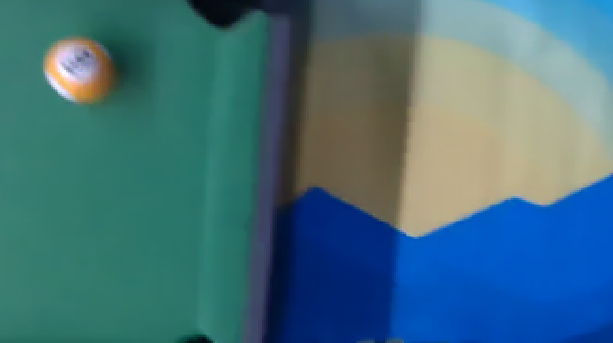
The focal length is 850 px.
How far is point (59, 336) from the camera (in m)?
0.380
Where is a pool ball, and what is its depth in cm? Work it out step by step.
Location: (78, 65)
Edge pixels: (79, 38), (79, 102)
Span in pixels = 102 - 38 = 64 px
True span ≈ 2.6 cm
Depth = focal length * true span / span in pixels = 850 * 2.6 / 64 = 34.5 cm
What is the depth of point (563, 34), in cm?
42.9
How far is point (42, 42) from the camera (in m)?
0.358
